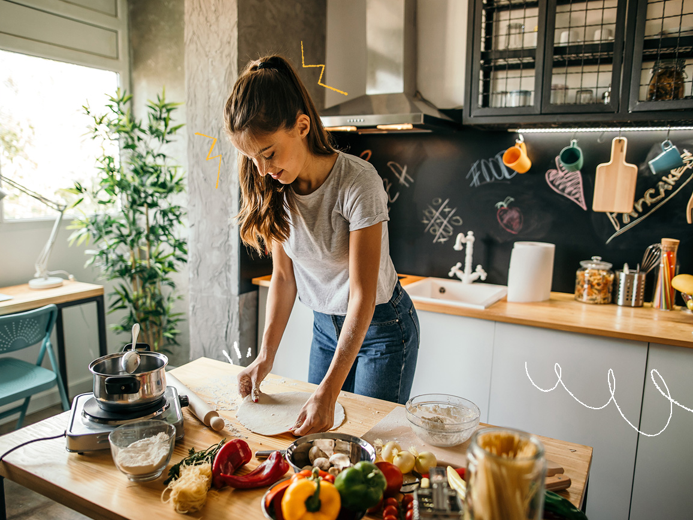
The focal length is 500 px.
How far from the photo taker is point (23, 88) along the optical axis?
284 centimetres

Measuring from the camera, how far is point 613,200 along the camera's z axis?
7.56 ft

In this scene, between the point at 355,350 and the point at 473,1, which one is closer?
the point at 355,350

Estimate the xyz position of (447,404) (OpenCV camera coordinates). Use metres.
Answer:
(0.23, 0.33, 1.13)

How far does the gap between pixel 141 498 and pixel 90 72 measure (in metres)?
3.10

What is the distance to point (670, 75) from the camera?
6.39ft

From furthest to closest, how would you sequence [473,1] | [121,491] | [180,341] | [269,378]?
[180,341] > [473,1] > [269,378] > [121,491]

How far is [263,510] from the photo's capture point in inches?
29.7

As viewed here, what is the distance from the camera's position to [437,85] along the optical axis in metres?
2.67

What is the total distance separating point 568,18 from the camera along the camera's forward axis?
216 centimetres

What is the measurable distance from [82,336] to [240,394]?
7.90 feet

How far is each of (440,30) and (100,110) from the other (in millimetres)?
2226

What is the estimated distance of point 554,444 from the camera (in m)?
1.10

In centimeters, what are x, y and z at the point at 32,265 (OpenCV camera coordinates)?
(-183, 3, 291)

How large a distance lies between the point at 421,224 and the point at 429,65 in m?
0.85

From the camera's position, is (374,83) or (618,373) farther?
(374,83)

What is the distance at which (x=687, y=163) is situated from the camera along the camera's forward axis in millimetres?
2200

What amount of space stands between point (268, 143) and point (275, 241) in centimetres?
34

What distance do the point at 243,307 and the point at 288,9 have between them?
60.9 inches

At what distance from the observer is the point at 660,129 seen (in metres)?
2.23

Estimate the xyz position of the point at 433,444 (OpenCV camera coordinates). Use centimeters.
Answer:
(18, 38, 103)

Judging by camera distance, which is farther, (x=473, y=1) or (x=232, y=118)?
(x=473, y=1)

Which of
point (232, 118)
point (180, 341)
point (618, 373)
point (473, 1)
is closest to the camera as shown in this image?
point (232, 118)
